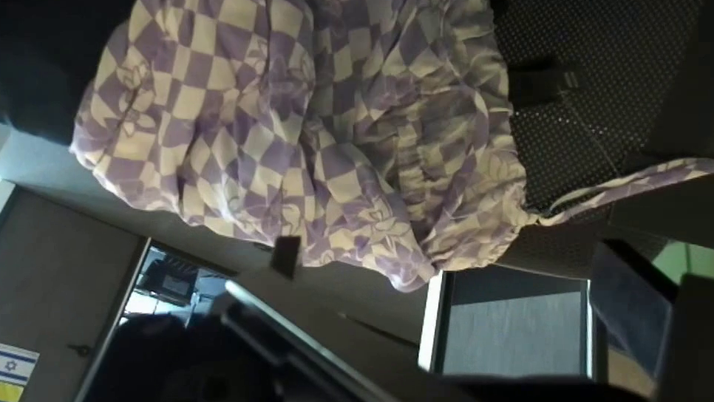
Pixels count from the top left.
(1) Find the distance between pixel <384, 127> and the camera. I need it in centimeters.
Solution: 26.3
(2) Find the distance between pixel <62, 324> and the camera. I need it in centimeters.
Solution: 396.1
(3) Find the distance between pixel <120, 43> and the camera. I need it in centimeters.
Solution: 23.6
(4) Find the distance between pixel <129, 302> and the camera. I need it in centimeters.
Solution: 428.7
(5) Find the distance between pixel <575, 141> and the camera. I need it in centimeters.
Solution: 28.3
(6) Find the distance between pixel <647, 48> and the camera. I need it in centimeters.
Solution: 27.2
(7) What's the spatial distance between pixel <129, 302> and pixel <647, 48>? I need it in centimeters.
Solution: 454.7
